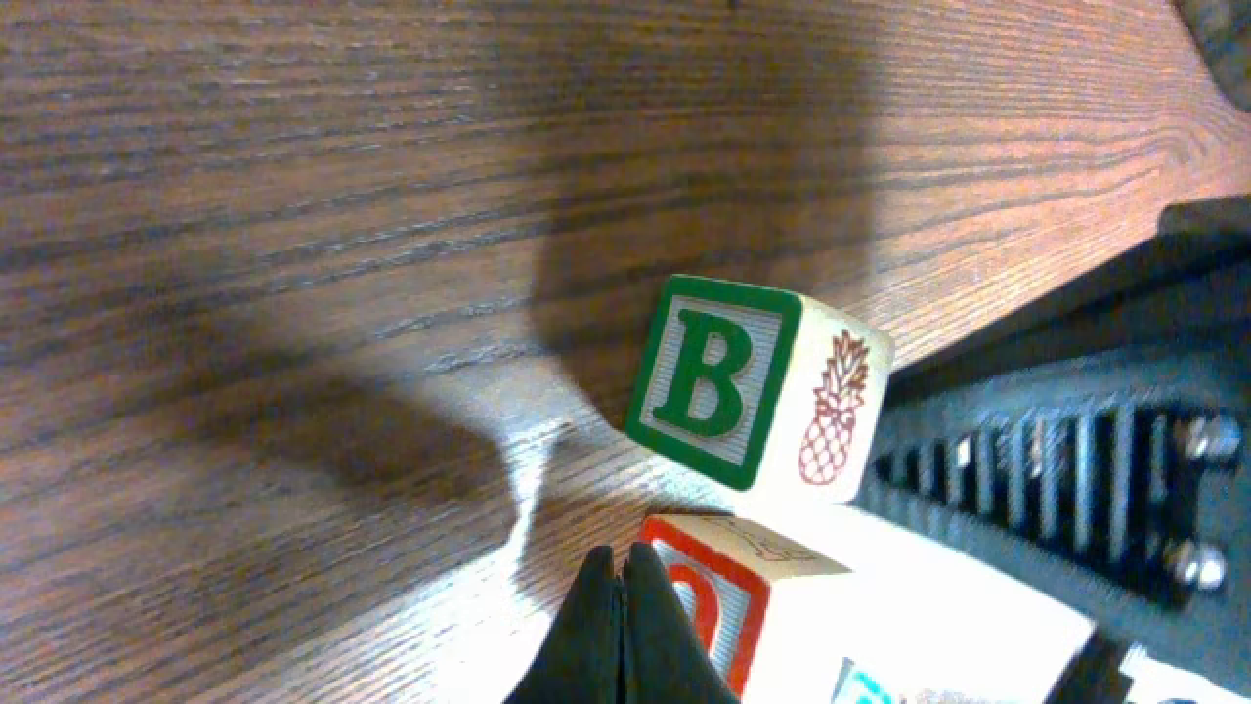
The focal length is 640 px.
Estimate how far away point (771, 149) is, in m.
0.125
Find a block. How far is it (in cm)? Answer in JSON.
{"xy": [767, 368], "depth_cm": 9.3}
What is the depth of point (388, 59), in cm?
7.7
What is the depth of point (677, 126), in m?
0.108
